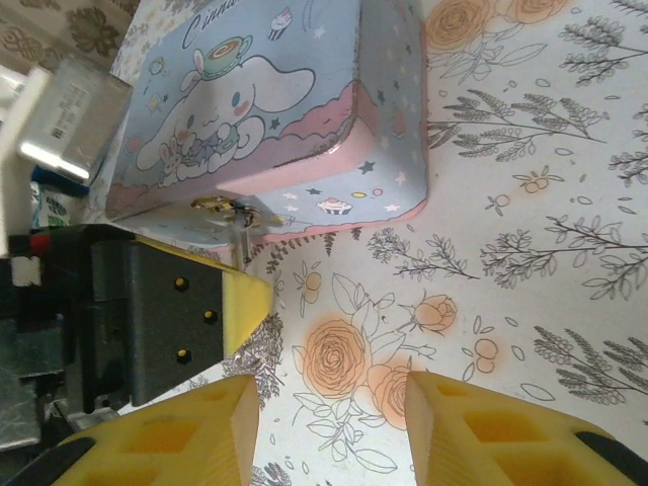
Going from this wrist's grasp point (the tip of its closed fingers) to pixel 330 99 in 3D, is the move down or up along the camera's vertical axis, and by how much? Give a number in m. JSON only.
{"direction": "up", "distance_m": 0.088}

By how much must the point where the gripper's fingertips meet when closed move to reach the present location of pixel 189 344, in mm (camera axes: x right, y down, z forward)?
(-53, 3, 56)

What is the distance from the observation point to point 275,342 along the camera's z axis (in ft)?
0.74

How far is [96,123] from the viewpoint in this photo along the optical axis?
0.465 feet

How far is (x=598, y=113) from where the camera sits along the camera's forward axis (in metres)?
0.16

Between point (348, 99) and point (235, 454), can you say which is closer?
point (235, 454)

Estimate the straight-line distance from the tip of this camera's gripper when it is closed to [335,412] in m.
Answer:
0.11

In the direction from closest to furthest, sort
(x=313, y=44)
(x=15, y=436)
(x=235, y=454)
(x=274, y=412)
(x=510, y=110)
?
(x=235, y=454) → (x=15, y=436) → (x=313, y=44) → (x=510, y=110) → (x=274, y=412)

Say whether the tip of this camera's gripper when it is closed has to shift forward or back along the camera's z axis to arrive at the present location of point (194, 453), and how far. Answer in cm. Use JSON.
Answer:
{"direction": "back", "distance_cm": 3.2}

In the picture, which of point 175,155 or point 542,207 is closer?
point 542,207

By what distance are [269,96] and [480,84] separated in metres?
0.11

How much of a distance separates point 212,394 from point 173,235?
0.587ft

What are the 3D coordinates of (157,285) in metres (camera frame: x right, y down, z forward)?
(-0.061, 0.015, 0.141)

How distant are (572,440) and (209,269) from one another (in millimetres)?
124

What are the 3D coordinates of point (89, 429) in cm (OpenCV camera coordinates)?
(-4.1, 3.3, 6.8)

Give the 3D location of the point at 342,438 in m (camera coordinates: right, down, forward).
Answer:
(0.007, 0.092, 0.184)

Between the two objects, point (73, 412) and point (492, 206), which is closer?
point (73, 412)

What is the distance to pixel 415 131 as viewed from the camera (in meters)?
0.19

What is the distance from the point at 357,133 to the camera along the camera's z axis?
138 millimetres

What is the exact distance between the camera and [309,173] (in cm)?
15.5

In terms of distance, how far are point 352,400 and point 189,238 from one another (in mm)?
139

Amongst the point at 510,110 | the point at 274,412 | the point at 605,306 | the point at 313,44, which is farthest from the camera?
the point at 274,412

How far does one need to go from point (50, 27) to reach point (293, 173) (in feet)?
1.99

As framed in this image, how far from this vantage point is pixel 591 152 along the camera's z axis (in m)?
0.16

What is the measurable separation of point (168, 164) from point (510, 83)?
0.569 feet

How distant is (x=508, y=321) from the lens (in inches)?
6.21

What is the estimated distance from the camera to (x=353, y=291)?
205mm
